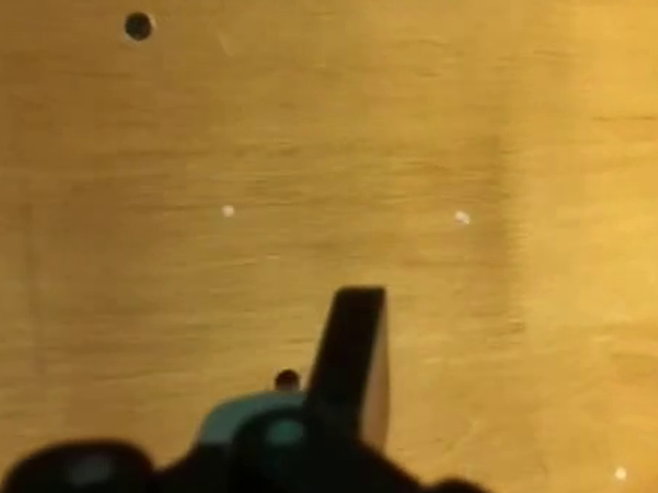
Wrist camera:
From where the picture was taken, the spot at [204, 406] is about 40 centimetres away.
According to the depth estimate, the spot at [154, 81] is 39 centimetres from the camera.
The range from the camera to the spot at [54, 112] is 39 centimetres.
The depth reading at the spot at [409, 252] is 40 centimetres.
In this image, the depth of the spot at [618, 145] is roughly 41 centimetres.
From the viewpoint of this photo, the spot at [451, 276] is 41 centimetres away.
